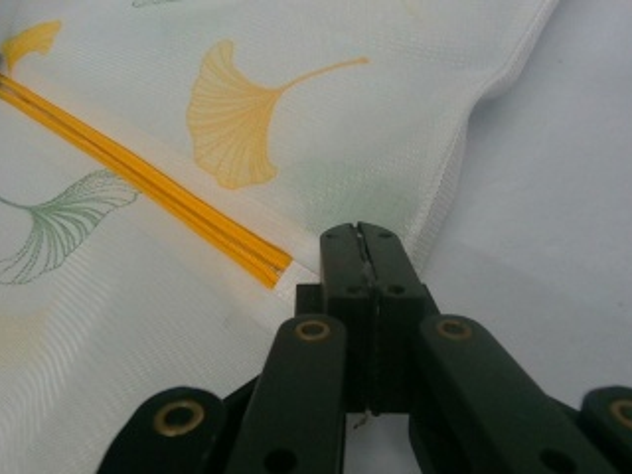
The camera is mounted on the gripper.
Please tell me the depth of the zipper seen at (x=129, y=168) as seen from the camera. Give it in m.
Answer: Somewhere near 0.148 m.
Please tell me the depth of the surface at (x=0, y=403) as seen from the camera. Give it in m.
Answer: Somewhere near 0.110 m.
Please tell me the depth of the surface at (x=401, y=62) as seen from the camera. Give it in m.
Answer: Somewhere near 0.131 m.
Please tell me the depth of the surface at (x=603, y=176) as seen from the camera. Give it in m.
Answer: Somewhere near 0.104 m.
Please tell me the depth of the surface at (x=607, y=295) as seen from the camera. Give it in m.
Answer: Somewhere near 0.094 m.
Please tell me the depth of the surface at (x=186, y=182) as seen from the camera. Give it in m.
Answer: Somewhere near 0.128 m.
